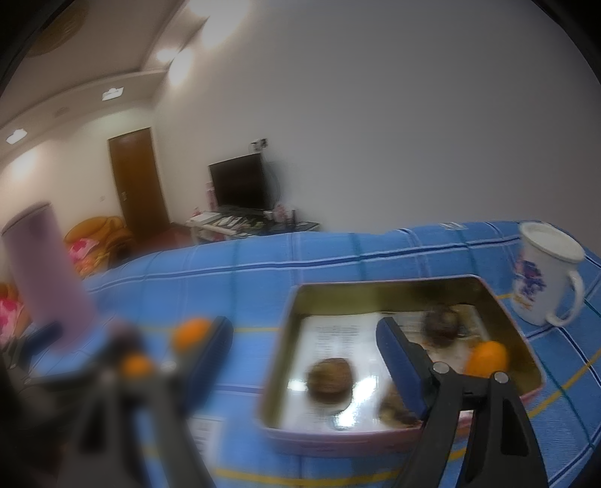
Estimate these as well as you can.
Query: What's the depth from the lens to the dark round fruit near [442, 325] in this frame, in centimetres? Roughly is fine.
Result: Looks like 18 centimetres.
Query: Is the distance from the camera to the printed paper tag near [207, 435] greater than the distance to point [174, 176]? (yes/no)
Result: No.
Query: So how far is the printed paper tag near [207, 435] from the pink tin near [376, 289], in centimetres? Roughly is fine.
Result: Estimated: 21 centimetres.
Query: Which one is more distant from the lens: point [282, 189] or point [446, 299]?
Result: That would be point [282, 189].
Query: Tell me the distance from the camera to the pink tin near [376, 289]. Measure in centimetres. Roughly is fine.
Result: Roughly 22 centimetres from the viewpoint.
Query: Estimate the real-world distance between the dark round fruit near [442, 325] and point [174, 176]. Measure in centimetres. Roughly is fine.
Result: Best guess: 395 centimetres.
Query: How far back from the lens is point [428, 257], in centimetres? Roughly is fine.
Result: Looks like 26 centimetres.
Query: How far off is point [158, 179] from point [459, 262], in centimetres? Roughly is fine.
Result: Around 472 centimetres, point to point.
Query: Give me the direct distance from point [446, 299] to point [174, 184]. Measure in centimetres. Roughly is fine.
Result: Somewhere around 399 centimetres.
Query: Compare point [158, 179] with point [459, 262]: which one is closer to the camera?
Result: I'd say point [459, 262].
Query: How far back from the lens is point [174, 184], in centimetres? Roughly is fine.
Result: Its depth is about 324 centimetres.
